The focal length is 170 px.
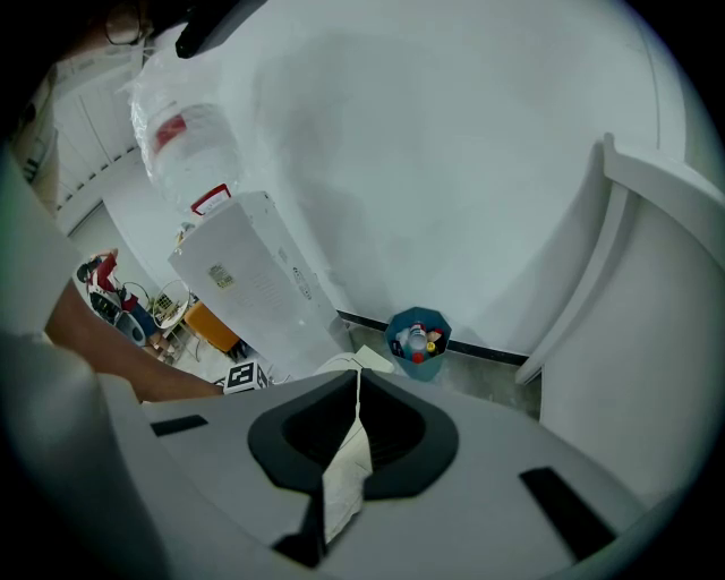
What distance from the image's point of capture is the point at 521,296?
0.375m

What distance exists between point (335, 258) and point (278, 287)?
316mm

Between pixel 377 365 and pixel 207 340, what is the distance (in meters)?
1.164

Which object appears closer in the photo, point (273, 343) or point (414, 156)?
point (414, 156)

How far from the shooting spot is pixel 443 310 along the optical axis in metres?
0.583

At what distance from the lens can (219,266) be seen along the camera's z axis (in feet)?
1.129

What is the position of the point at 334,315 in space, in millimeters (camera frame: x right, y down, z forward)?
(-137, 141, 809)

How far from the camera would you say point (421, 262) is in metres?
0.492

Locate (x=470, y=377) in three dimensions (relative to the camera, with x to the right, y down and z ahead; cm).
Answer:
(45.7, 38.9, 60.5)

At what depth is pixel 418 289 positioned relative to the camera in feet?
1.891

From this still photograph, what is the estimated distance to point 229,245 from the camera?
12.96 inches

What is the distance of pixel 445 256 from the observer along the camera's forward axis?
0.438 metres

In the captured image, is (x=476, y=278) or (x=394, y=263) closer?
(x=476, y=278)

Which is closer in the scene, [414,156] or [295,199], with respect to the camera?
[414,156]

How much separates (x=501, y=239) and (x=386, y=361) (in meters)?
0.405

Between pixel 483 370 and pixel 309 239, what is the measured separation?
93.6cm

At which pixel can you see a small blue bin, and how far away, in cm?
(419, 339), 56.0 cm

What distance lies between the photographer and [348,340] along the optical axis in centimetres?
91.2
